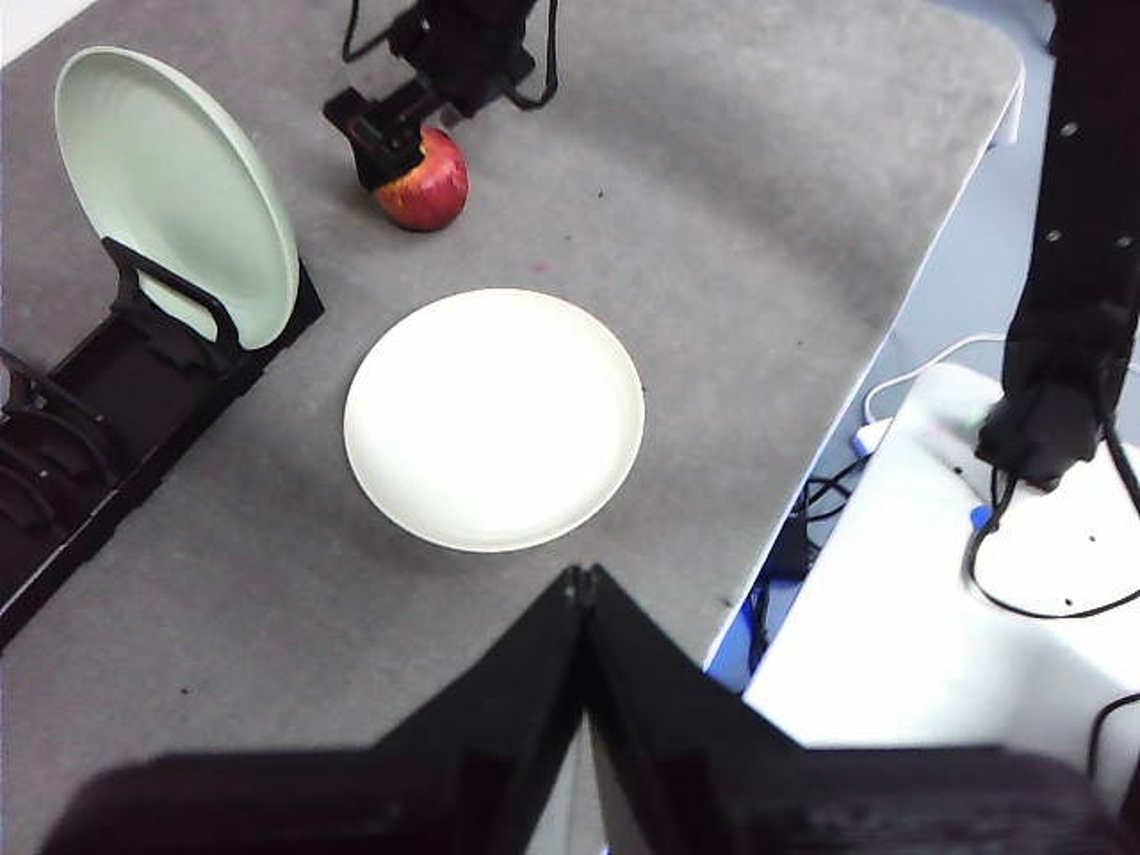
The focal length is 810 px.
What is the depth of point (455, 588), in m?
0.513
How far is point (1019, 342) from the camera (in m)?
0.465
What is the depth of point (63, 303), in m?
0.614
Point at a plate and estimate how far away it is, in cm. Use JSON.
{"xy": [496, 405], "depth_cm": 56.4}
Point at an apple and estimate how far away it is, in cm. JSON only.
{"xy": [424, 196], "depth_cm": 59.7}
